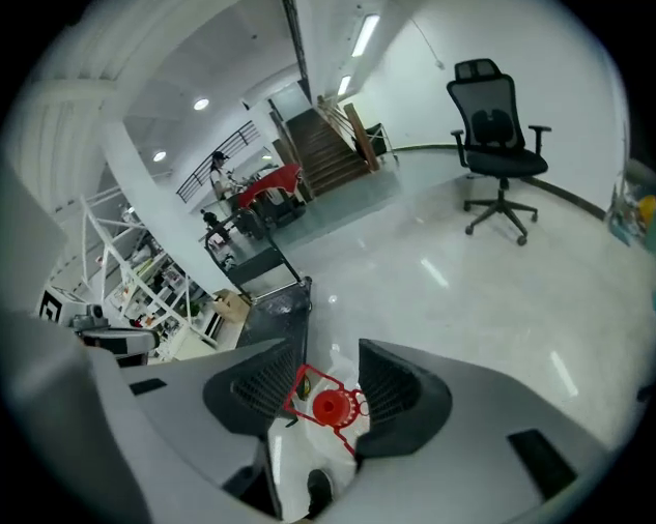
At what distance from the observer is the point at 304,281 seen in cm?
115.7

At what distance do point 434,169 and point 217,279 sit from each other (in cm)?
275.2

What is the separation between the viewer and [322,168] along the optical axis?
3107 mm

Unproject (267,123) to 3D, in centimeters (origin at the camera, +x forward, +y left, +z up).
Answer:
(261.8, 128.3, 299.3)

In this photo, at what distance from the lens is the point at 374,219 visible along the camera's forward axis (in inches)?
49.90

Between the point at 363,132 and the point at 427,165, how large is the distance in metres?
1.283

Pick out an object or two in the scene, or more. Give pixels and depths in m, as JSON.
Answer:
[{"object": "red cap", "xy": [331, 407], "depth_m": 0.217}]

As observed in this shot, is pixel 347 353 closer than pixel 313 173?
Yes

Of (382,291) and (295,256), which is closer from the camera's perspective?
(382,291)

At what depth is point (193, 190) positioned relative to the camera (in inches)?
220.62

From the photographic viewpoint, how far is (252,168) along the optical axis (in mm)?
5892

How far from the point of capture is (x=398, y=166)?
219.5 cm

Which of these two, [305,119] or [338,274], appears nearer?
[338,274]

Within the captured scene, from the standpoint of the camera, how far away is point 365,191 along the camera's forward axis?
186.9cm

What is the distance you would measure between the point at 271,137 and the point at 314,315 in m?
3.341

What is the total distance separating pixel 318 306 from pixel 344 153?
3.326 m

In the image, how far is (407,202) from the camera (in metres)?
1.182

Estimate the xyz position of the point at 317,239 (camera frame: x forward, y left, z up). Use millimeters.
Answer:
(1376, 92, 197)
